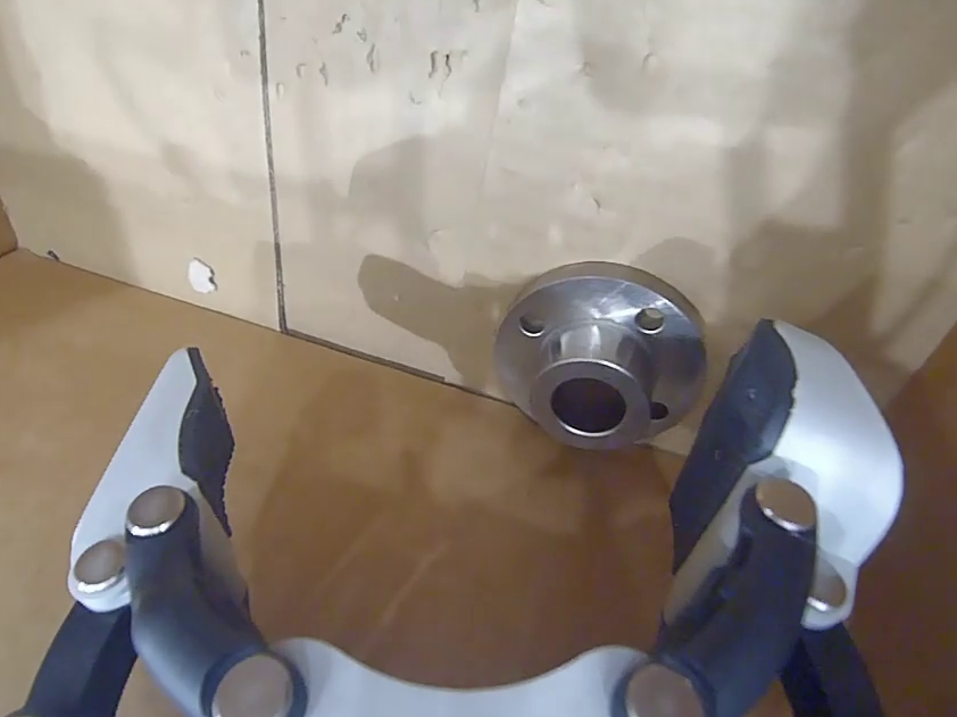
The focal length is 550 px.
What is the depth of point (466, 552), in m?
0.15
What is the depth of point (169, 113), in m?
0.16
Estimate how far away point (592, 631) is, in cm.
13.8
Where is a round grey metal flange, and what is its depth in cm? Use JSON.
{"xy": [602, 366], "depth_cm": 14.6}
